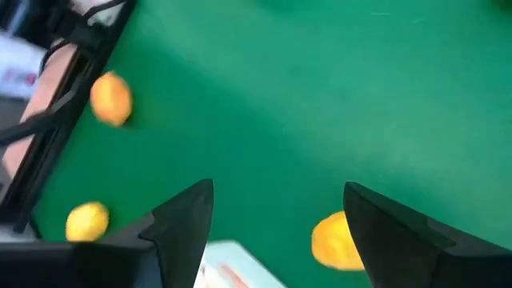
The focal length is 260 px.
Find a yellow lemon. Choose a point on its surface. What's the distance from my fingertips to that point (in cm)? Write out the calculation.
Where the fingertips would meet: pixel (282, 189), depth ≈ 10.9 cm
Yellow lemon: pixel (88, 218), depth ≈ 36.3 cm
Forward = object depth − fingertip depth = 36.3 − 10.9 = 25.4 cm
Right of the fingertips ≈ -24.9 cm
Down from the fingertips ≈ 8.5 cm
Total distance = √(forward² + right² + down²) = √(25.4² + (-24.9)² + 8.5²) = 36.6 cm
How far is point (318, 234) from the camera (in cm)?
22.7
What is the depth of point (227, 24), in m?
0.342
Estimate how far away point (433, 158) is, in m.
0.223
